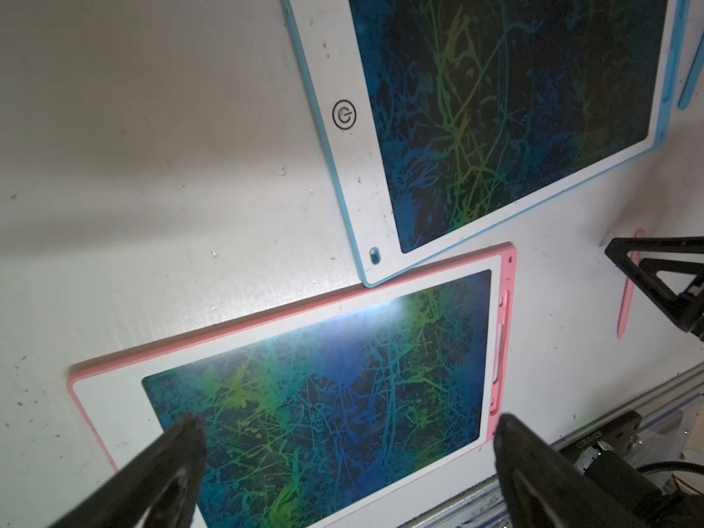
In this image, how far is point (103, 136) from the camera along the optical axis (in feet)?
0.405

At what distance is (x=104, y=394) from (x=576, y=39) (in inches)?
13.61

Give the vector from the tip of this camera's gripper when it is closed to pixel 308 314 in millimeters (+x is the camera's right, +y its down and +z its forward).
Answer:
(-26, -21, 86)

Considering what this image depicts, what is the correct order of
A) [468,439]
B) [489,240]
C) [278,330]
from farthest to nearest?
[468,439] → [489,240] → [278,330]

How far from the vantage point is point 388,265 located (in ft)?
0.634

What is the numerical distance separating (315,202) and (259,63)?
0.066 meters

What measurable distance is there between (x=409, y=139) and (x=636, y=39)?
0.644 ft

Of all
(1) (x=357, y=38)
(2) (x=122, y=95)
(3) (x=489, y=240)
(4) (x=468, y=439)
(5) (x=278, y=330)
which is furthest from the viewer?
(4) (x=468, y=439)

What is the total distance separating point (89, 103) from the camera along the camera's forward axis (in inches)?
4.69

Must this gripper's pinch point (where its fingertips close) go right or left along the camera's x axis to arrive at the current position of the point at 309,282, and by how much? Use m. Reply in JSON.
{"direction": "left", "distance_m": 0.025}

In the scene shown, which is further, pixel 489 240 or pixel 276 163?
pixel 489 240

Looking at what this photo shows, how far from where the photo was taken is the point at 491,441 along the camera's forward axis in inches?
12.23

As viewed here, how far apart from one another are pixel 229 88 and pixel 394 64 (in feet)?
0.279

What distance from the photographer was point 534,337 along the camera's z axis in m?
0.280

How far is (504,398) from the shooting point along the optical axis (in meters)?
0.291

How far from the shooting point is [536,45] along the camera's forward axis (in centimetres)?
18.6

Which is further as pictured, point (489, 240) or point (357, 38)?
point (489, 240)

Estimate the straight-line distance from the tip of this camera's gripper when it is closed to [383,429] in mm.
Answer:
162

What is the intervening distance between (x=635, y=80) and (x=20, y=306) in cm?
40.4

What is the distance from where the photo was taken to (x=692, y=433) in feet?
1.767

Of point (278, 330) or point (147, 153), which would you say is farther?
point (278, 330)

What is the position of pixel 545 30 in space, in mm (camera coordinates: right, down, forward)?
(121, -137, 185)

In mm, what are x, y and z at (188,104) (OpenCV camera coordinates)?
(-73, -67, 131)

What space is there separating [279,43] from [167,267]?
0.377 feet

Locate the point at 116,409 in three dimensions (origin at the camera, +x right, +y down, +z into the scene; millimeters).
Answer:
(-126, 73, 156)

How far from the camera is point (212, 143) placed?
5.46 inches

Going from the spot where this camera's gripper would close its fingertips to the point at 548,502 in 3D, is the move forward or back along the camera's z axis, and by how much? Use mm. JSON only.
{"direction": "back", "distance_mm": 25}
